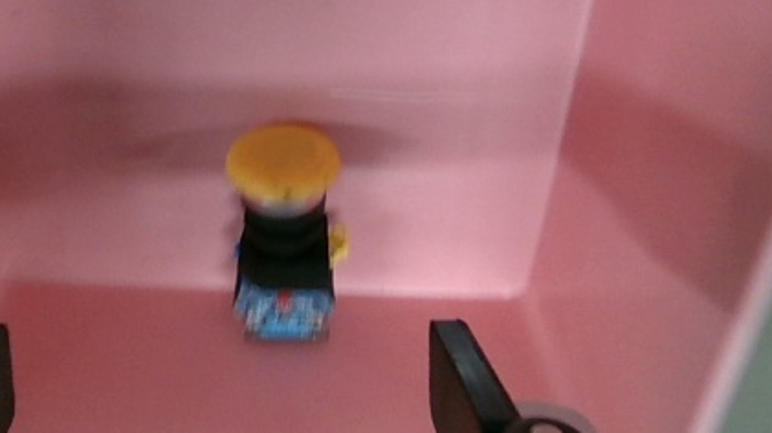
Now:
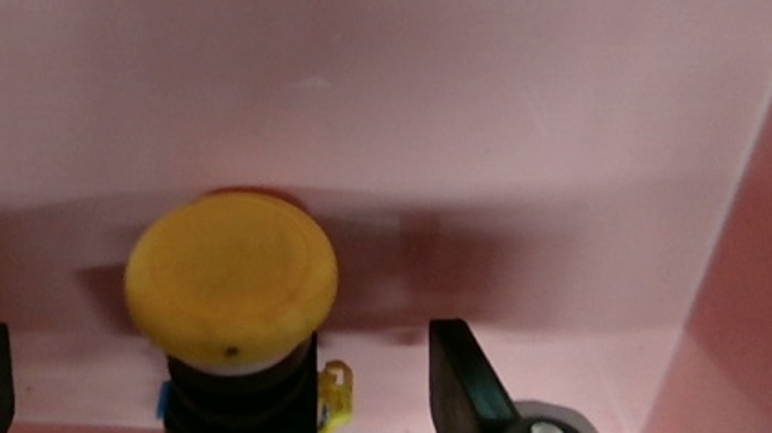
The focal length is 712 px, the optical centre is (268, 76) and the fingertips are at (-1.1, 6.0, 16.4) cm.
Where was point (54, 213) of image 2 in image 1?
[175, 139]
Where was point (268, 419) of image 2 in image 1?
[302, 251]
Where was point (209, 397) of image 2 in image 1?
[270, 232]
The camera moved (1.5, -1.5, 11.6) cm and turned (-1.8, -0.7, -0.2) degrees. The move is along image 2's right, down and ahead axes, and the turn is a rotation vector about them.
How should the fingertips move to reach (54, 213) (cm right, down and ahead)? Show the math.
In image 1: (175, 139)
Lens distortion: small
Without the rotation = (175, 139) rotated by (1.8, 0.7, 0.2) degrees = (184, 116)
Shift in x = 184 - 54 = 130 px
Pixels from centre = 184 - 268 = -84 px
Depth = (focal length × move right - pixels from centre × move ahead) / shift = (712 × 1.5 - (-84) × 11.6) / 130 = (1068 - (-974.4)) / 130 = 2042.4 / 130 = 15.7 cm
Right of the camera = (x - centre x) × depth / focal length = (54 - 268) × 15.7 / 712 = -4.7 cm
Down from the camera = (y - centre y) × depth / focal length = (213 - 76) × 15.7 / 712 = 3.0 cm
From the fingertips = (right, down, depth) - fingertips = (-4.7, 3.0, 15.7) - (-1.1, 6.0, 16.4) = (-3.6, -3.0, -0.7) cm
Between the fingers? no
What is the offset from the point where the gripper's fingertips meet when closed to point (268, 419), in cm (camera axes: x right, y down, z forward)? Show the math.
In image 1: (302, 251)
Lens distortion: small
Without the rotation = (302, 251) rotated by (1.8, 0.7, 0.2) degrees = (310, 228)
Shift in y = 228 - 419 = -191 px
Pixels from centre = 228 - 76 = 152 px
Depth = (focal length × move down - pixels from centre × move ahead) / shift = (712 × (-1.5) - 152 × 11.6) / (-191) = (-1068 - 1763.2) / (-191) = -2831.2 / (-191) = 14.8 cm
Right of the camera = (x - centre x) × depth / focal length = (268 - 268) × 14.8 / 712 = 0.0 cm
Down from the camera = (y - centre y) × depth / focal length = (419 - 76) × 14.8 / 712 = 7.1 cm
From the fingertips = (right, down, depth) - fingertips = (0.0, 7.1, 14.8) - (-1.1, 6.0, 16.4) = (1.1, 1.1, -1.6) cm
Between the fingers? maybe
